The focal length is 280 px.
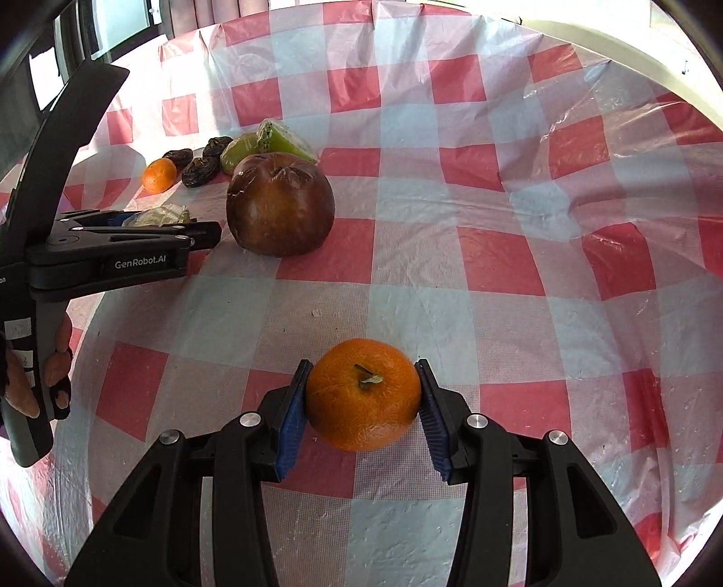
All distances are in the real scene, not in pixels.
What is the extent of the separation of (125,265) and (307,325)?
96 mm

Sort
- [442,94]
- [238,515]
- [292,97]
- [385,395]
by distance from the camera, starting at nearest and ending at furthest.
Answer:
[238,515], [385,395], [442,94], [292,97]

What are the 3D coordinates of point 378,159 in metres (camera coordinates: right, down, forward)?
(0.014, -0.128, 0.232)

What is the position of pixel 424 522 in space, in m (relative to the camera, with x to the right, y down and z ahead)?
(0.026, 0.095, 0.089)

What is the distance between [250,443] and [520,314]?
0.491 ft

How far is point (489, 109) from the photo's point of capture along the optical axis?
0.671 ft

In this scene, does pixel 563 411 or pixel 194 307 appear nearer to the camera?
pixel 563 411

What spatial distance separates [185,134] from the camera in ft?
0.824

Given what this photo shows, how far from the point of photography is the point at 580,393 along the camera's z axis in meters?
0.115

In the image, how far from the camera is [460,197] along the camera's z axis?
0.662 feet

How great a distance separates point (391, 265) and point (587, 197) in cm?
15.8

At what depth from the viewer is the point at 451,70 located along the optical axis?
20.1 cm

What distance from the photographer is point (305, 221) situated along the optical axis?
136mm

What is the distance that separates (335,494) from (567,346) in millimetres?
148

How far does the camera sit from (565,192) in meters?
0.161

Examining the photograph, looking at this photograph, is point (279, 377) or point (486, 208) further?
point (486, 208)

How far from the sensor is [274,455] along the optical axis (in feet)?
0.211

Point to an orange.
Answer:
[364,395]
